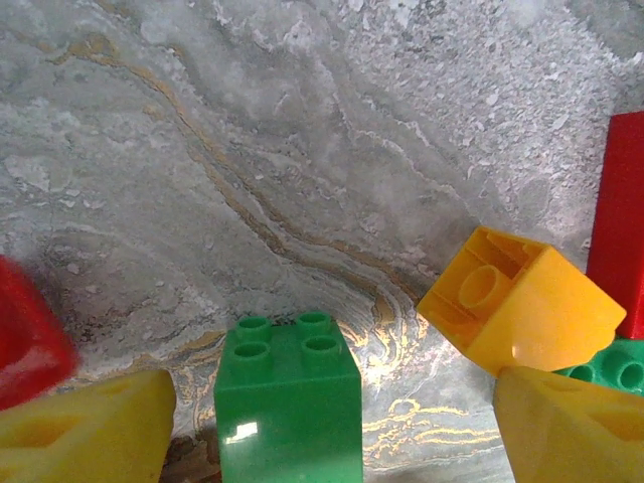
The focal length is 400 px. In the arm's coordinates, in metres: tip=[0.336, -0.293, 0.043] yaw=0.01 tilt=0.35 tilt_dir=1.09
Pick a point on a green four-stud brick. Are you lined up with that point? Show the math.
Green four-stud brick: pixel (289, 397)
Going straight down, the gripper lands at: (332, 390)
Offset right in the image ≈ -0.010 m
Offset up in the image ≈ 0.004 m
Image right, in the arm's axes = (cos(yaw), sin(yaw)) = (cos(0.01), sin(0.01)) = (1.000, 0.010)
Image up, in the arm's axes = (-sin(yaw), cos(yaw)) = (-0.010, 1.000)
Move = offset right × image right + offset up × image up = -0.010 × (1.000, 0.010) + 0.004 × (-0.010, 1.000) = (-0.010, 0.004) m
Target = tip + move = (0.336, -0.293) + (-0.010, 0.004) = (0.326, -0.289) m
Distance to move = √((-0.010)² + 0.004²) = 0.011 m
Lined up (within 0.02 m)? 0.011 < 0.02, so yes
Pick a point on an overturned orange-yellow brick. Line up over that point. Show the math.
Overturned orange-yellow brick: pixel (519, 306)
Going straight down, the gripper lands at: (332, 390)
Offset right in the image ≈ 0.042 m
Offset up in the image ≈ 0.021 m
Image right, in the arm's axes = (cos(yaw), sin(yaw)) = (cos(0.01), sin(0.01)) = (1.000, 0.010)
Image up, in the arm's axes = (-sin(yaw), cos(yaw)) = (-0.010, 1.000)
Move = offset right × image right + offset up × image up = 0.042 × (1.000, 0.010) + 0.021 × (-0.010, 1.000) = (0.042, 0.021) m
Target = tip + move = (0.336, -0.293) + (0.042, 0.021) = (0.378, -0.272) m
Distance to move = √(0.042² + 0.021²) = 0.047 m
Lined up before the move (within 0.02 m)? 0.047 ≥ 0.02, so no
